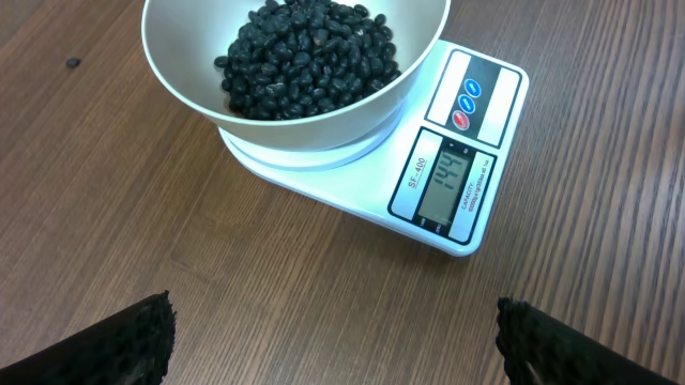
The spot at pixel (626, 166) has a depth from the camera of 24 centimeters.
The spot at pixel (246, 25) lies at a distance from the spot at pixel (600, 253) of about 29 centimeters.
Between the spot at pixel (356, 221) and the spot at pixel (474, 268), the distance is 8 centimeters.
The image puts the spot at pixel (246, 25) at a depth of 24 centimeters.
